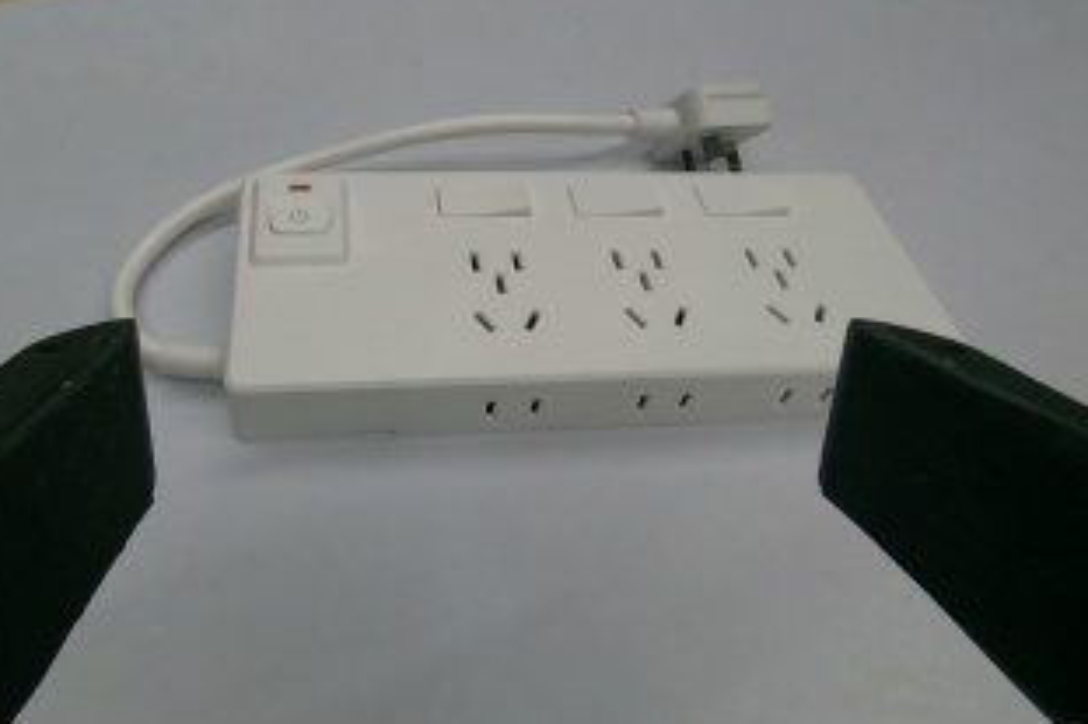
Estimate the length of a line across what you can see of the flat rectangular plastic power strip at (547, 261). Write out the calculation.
True size ~ 24.8 cm
Edges: (115, 281), (902, 245)
Apparent size = sqrt((902 - 115)**2 + (281 - 245)**2) = 788 px
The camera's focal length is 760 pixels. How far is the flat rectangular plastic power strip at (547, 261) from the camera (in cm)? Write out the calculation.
Depth = focal length * true size / apparent size = 760 * 24.8 / 788 = 23.9 cm
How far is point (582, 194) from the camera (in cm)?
25.0
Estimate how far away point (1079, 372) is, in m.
0.25
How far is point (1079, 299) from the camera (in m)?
0.27
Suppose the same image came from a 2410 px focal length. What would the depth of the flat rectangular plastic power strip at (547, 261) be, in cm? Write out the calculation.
Depth = focal length * true size / apparent size = 2410 * 24.8 / 788 = 75.8 cm
